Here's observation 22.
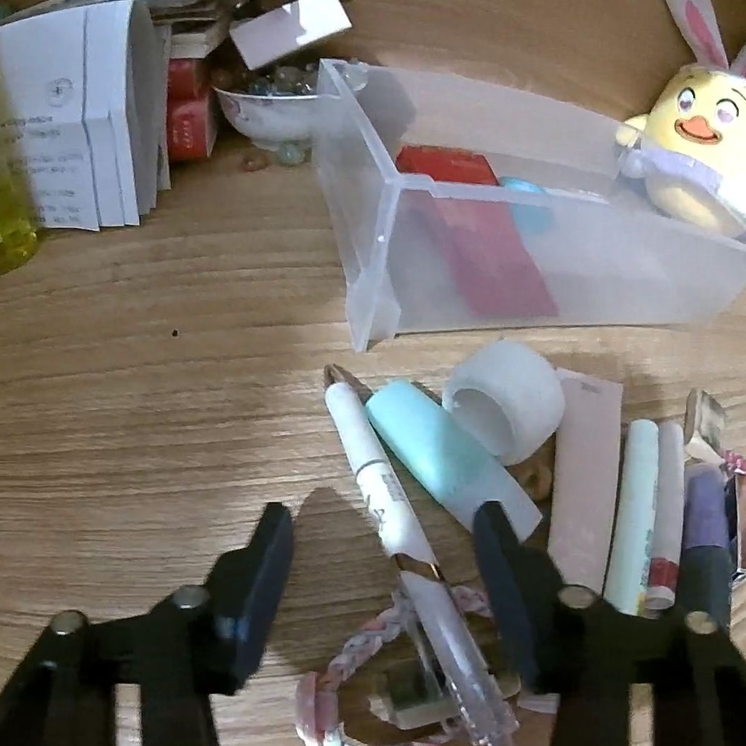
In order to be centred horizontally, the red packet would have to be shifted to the left.
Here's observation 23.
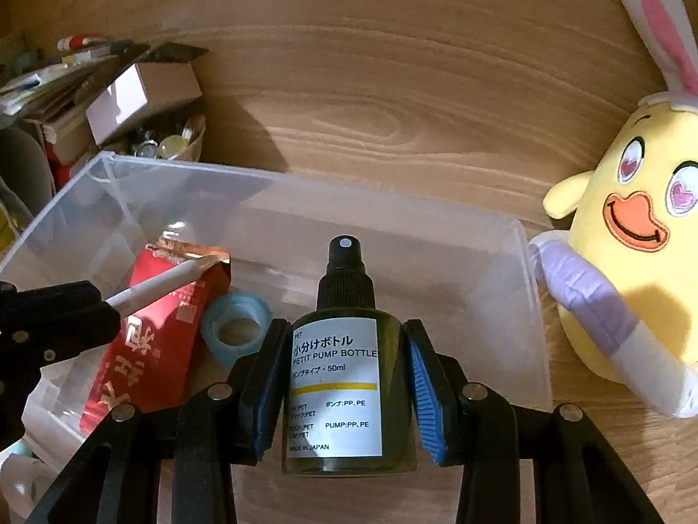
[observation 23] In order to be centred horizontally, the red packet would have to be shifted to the right.
